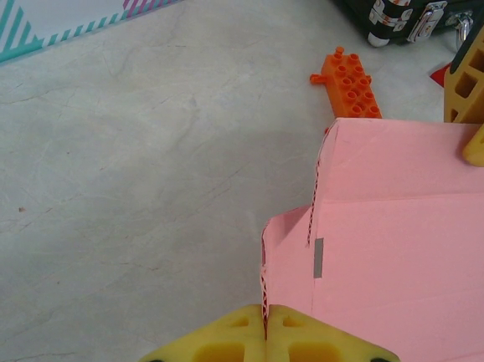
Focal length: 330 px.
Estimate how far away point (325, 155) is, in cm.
13.9
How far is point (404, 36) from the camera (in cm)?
33.7
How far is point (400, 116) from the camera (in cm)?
30.4
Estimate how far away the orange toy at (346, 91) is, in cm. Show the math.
Real size ~ 4.4 cm
Opposite edges: (331, 103), (369, 75)
Size in the image = sqrt((369 - 331)**2 + (103 - 75)**2) = 47 px
Distance from the camera = focal length * real size / size in the image = 330 * 4.4 / 47 = 30.9 cm
